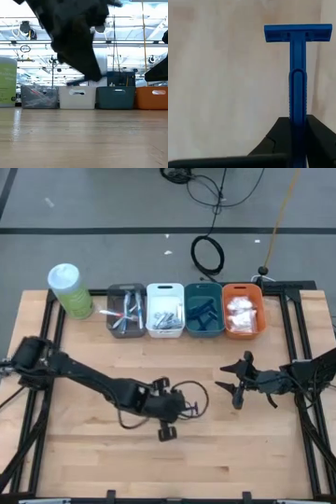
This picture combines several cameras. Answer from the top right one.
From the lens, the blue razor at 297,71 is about 89 mm away.
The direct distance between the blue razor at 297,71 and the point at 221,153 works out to 104 mm.
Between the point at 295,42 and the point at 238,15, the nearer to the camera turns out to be the point at 295,42.
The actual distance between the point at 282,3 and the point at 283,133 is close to 149 mm.
